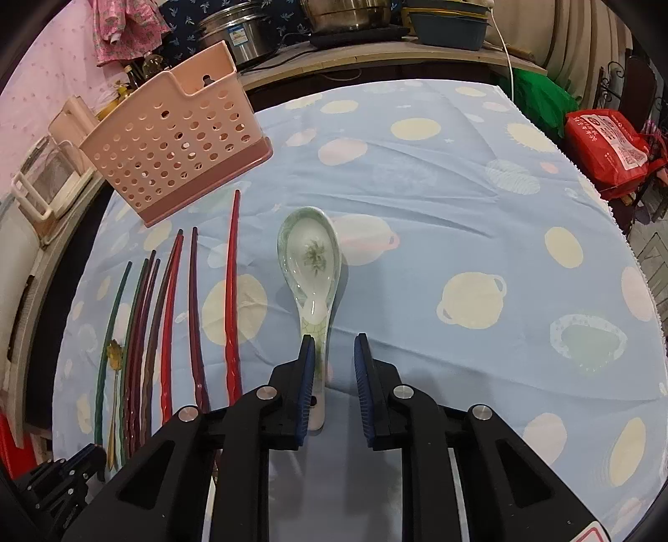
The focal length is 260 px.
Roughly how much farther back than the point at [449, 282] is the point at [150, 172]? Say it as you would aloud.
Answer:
Three inches.
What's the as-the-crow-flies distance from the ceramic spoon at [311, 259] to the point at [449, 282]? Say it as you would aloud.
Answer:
Three inches.
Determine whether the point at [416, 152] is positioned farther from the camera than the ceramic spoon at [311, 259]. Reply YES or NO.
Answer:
YES.
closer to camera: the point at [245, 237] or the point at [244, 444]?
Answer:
The point at [244, 444].
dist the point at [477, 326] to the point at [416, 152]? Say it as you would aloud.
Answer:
Six inches.
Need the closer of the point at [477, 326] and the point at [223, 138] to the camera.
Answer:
The point at [477, 326].
